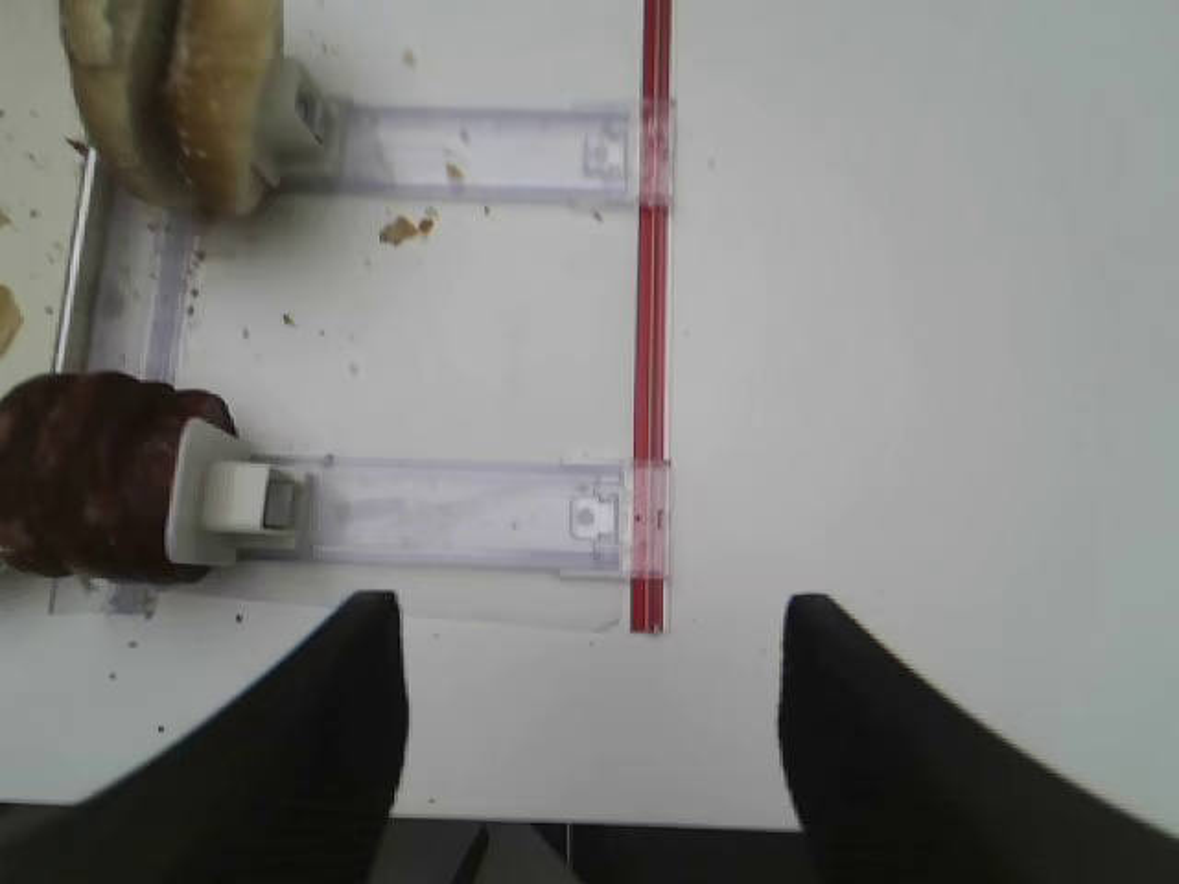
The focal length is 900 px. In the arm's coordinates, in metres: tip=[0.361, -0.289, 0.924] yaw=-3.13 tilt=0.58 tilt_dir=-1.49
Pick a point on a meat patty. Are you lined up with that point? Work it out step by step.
Meat patty: pixel (87, 441)
Where the gripper would land: (612, 622)
Gap right in the picture ≈ -0.134 m
Gap up in the picture ≈ 0.048 m
Picture right, in the arm's axes = (cos(yaw), sin(yaw)) = (cos(-3.13), sin(-3.13)) = (-1.000, -0.012)
Picture up, in the arm's axes = (-sin(yaw), cos(yaw)) = (0.012, -1.000)
Move = gap right * picture right + gap up * picture up = -0.134 * (-1.000, -0.012) + 0.048 * (0.012, -1.000) = (0.135, -0.046) m
New position = tip + move = (0.361, -0.289) + (0.135, -0.046) = (0.496, -0.335) m
Distance to move = sqrt(0.135^2 + (-0.046)^2) = 0.143 m
Lined up (within 0.02 m)? 0.143 >= 0.02, so no
